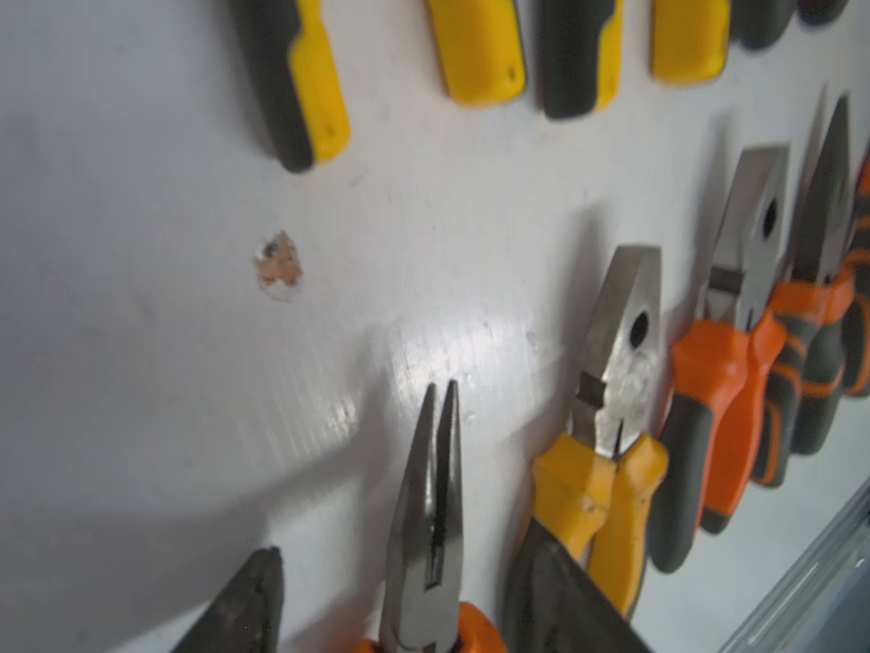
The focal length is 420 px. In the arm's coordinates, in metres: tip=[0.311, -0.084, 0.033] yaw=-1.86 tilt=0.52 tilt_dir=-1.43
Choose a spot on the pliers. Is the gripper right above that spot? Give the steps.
Pliers: pixel (726, 354)
Spot straight below the gripper: (356, 505)
Offset right in the picture ≈ 0.136 m
Offset up in the picture ≈ 0.023 m
Picture right, in the arm's axes = (cos(yaw), sin(yaw)) = (cos(-1.86), sin(-1.86)) = (-0.285, -0.958)
Picture up, in the arm's axes = (-sin(yaw), cos(yaw)) = (0.958, -0.285)
Move = offset right * picture right + offset up * picture up = 0.136 * (-0.285, -0.958) + 0.023 * (0.958, -0.285) = (-0.017, -0.137) m
New position = tip + move = (0.311, -0.084) + (-0.017, -0.137) = (0.294, -0.221) m
Length of the move = sqrt((-0.017)^2 + (-0.137)^2) = 0.138 m
Lined up (within 0.02 m)? 0.138 >= 0.02, so no
